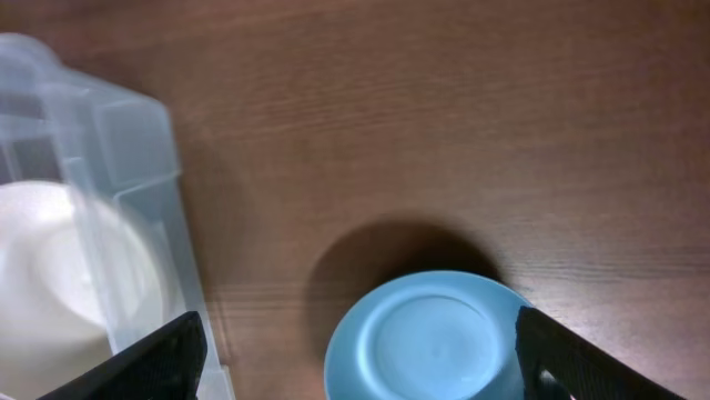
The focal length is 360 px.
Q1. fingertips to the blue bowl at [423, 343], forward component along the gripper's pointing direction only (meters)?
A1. ~0.188 m

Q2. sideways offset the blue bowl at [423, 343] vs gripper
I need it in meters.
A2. 0.068 m right

